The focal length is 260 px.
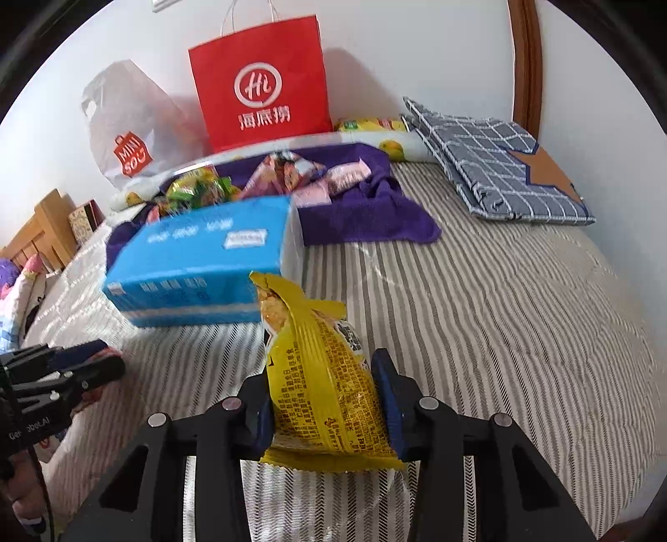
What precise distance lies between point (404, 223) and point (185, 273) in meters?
0.182

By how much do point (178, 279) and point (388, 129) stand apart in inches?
17.54

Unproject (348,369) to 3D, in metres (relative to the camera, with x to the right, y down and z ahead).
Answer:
(0.007, 0.028, 0.087)

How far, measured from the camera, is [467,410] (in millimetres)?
119

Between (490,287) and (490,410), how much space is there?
10.3 centimetres

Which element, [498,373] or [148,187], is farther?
[148,187]

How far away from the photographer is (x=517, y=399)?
0.116 m

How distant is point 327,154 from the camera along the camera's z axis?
1.151 ft

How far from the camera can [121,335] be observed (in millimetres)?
177

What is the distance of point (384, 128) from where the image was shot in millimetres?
406

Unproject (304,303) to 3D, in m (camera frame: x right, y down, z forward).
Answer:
(-0.009, 0.005, 0.097)

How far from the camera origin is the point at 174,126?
34.9cm

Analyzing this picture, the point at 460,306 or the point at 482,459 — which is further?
the point at 460,306

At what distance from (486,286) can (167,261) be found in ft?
0.779

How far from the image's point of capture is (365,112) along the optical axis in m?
0.451

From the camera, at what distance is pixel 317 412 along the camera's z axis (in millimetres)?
79

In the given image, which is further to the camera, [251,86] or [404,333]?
[251,86]
